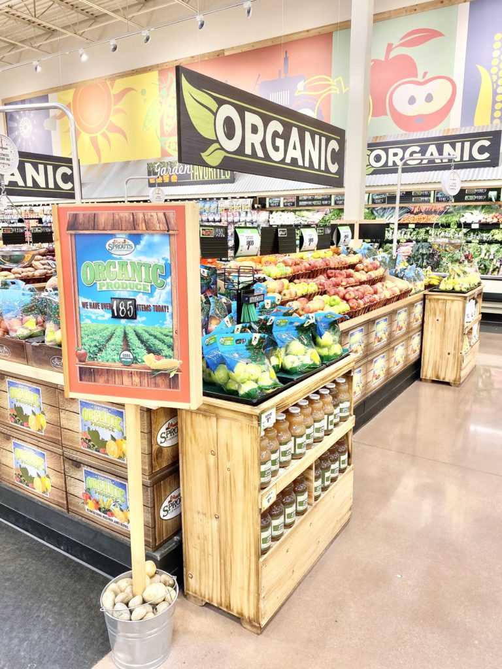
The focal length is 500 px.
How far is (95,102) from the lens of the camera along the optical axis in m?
13.7

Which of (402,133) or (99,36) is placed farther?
(99,36)

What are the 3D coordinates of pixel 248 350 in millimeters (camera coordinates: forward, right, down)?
(2021, -9, 65)

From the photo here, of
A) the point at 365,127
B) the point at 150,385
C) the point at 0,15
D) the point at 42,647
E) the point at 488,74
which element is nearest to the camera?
the point at 150,385

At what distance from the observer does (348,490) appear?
2746mm

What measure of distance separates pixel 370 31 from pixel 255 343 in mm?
6506

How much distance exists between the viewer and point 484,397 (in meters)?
4.90

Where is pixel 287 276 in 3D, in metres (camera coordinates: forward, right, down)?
(4.23, 0.31, -0.50)

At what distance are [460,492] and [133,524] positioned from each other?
2227mm

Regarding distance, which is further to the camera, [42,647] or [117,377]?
[42,647]

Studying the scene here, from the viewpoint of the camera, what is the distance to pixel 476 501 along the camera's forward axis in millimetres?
3051

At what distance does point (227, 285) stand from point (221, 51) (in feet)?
33.9

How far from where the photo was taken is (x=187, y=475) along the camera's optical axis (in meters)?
2.09

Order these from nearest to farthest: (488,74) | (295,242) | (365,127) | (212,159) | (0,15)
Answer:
(212,159)
(295,242)
(365,127)
(488,74)
(0,15)

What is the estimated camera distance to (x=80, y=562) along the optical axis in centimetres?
252

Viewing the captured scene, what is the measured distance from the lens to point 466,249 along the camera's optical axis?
29.1ft

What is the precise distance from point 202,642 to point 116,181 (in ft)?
43.7

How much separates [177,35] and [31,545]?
485 inches

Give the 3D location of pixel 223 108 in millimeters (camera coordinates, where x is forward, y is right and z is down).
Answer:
(3689, -205, -1675)

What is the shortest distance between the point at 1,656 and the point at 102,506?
0.67 metres

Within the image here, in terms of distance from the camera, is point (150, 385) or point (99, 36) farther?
point (99, 36)

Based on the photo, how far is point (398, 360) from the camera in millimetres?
4977

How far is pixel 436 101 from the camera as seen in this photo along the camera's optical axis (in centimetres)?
912
